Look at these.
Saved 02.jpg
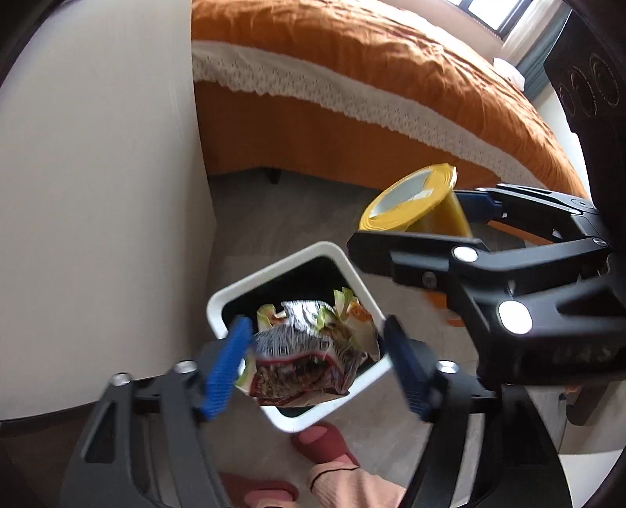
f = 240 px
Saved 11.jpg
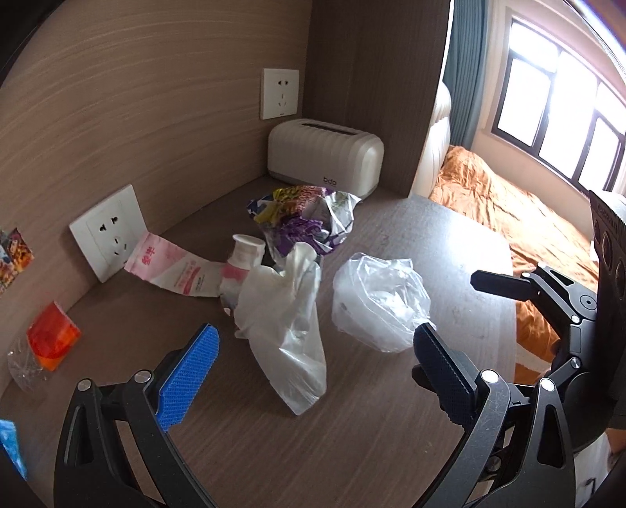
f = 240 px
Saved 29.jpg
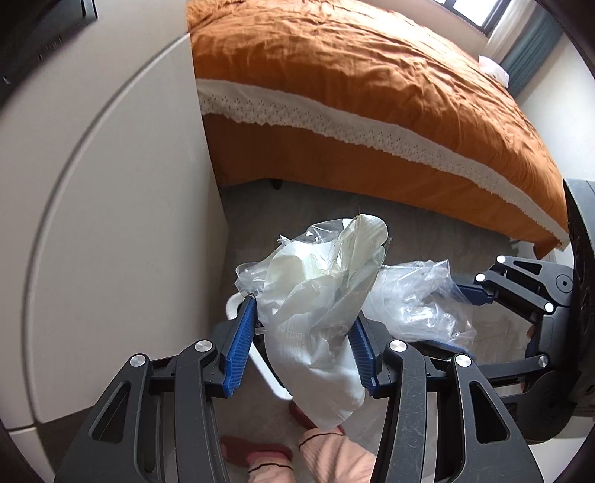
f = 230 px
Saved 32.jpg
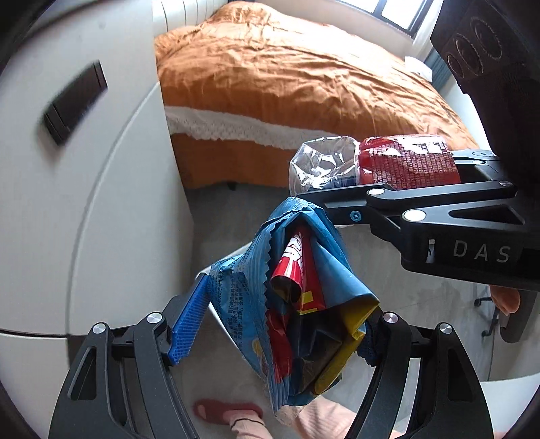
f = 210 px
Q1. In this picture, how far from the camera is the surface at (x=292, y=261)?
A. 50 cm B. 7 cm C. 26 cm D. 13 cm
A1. B

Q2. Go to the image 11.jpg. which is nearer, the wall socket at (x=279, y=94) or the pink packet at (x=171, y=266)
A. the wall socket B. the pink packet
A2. B

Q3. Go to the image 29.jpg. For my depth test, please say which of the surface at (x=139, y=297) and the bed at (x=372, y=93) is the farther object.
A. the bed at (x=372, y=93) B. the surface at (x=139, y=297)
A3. A

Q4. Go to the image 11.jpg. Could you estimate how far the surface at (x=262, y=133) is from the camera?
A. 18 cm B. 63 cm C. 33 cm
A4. C

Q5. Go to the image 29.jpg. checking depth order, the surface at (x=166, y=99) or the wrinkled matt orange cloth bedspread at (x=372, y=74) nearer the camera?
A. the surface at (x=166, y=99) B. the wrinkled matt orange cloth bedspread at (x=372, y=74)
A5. A

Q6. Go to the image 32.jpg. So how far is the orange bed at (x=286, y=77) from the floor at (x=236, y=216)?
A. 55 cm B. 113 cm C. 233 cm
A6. A

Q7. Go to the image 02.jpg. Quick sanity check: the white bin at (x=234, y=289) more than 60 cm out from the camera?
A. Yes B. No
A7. B

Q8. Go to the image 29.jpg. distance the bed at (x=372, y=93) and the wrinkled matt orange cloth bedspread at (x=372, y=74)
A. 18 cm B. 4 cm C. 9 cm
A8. B

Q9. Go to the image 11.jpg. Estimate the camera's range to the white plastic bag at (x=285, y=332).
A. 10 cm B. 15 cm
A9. B

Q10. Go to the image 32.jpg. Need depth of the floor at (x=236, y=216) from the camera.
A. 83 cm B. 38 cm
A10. A

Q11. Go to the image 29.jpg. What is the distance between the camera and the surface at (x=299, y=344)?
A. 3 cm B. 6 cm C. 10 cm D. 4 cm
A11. C

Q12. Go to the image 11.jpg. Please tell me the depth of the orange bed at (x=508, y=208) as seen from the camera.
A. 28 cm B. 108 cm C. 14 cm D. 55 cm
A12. B

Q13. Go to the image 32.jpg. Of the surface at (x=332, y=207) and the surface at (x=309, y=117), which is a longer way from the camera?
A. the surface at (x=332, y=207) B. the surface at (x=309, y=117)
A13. B

